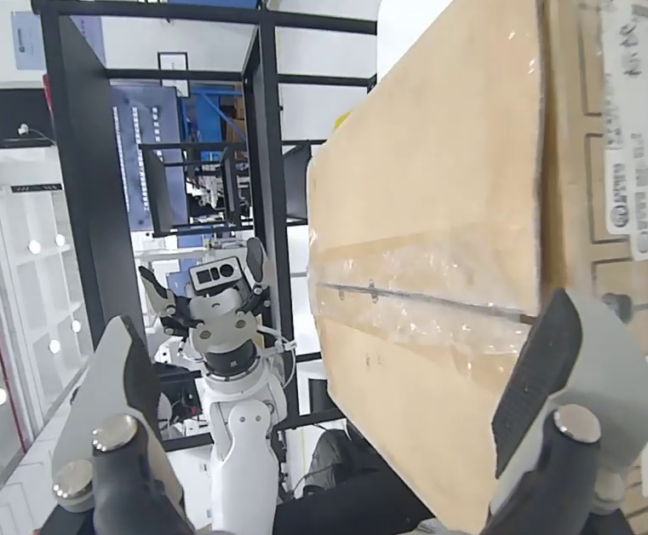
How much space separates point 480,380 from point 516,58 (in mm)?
124

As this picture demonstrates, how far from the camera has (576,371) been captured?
0.239 feet

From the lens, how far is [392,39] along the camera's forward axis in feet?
1.840

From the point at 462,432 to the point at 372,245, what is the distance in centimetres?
12.4

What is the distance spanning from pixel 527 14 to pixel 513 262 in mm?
82

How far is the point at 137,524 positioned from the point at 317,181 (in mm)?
334

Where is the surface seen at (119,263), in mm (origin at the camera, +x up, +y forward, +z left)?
(5, 836, 404)

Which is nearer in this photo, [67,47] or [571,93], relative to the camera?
[571,93]

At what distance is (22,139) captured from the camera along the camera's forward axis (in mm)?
3331

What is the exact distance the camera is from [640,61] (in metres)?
0.129

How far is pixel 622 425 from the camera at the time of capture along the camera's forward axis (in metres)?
0.069

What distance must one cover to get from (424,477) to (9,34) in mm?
4043

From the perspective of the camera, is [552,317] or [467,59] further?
[467,59]

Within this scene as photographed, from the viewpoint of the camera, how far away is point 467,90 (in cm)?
15.7

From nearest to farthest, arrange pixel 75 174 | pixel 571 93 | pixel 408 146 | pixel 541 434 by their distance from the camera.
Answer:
1. pixel 541 434
2. pixel 571 93
3. pixel 408 146
4. pixel 75 174

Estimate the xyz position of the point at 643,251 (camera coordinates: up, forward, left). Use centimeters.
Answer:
(0.5, 13.4, -11.2)

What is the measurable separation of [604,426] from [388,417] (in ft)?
0.724

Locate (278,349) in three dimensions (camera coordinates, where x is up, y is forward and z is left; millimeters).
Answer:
(-103, 514, 58)

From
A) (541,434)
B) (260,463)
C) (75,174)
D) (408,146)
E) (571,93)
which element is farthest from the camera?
(75,174)

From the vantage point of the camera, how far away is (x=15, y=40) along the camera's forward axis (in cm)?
300.6

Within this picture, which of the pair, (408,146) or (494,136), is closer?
(494,136)

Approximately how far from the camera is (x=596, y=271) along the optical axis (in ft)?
0.427

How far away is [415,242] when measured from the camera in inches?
8.30
